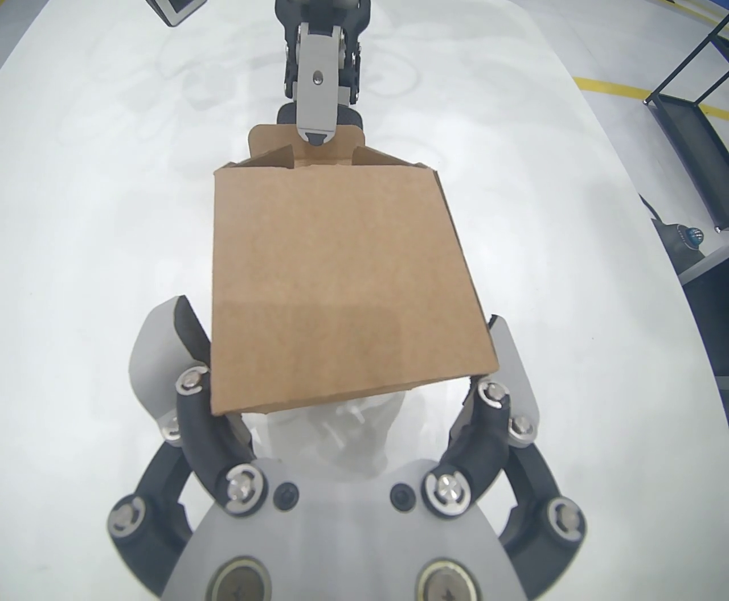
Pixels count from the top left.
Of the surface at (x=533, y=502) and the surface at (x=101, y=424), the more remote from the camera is the surface at (x=101, y=424).
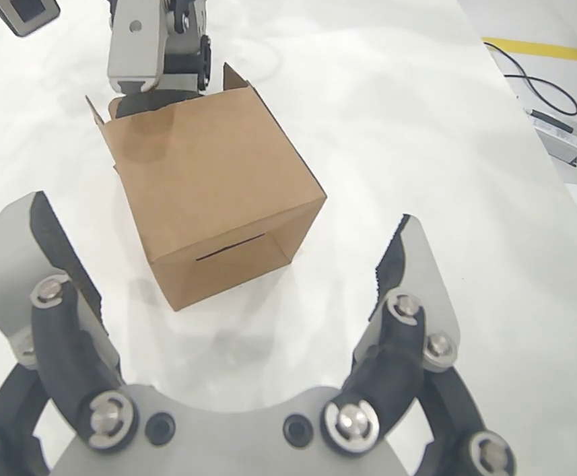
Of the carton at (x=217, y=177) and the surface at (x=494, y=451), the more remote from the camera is the carton at (x=217, y=177).
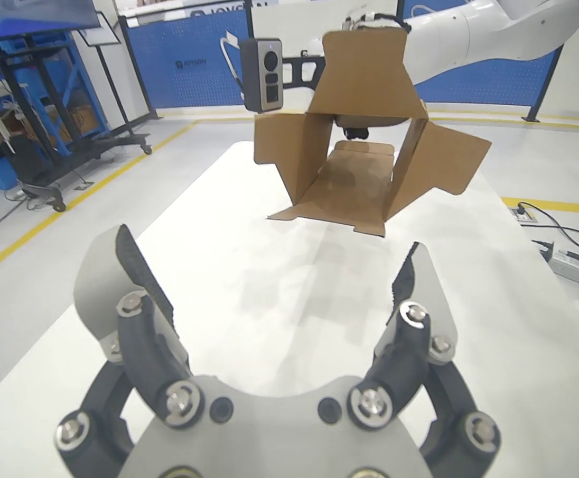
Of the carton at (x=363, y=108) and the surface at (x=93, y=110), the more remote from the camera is the surface at (x=93, y=110).
